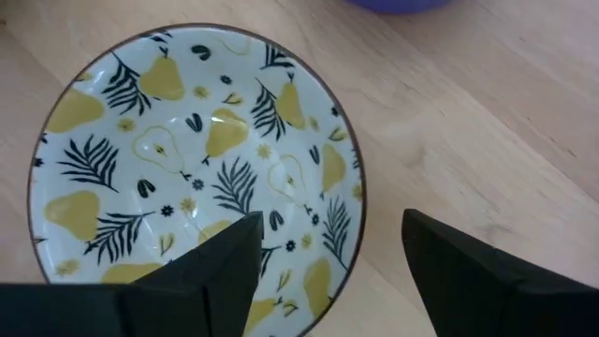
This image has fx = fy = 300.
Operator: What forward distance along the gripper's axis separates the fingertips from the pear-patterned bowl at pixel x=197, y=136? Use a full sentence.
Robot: The approach depth from the fingertips to the pear-patterned bowl is about 4.8 centimetres.
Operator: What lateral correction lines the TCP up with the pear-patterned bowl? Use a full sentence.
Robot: The sideways correction needed to align the end effector with the pear-patterned bowl is 6.3 centimetres to the left.
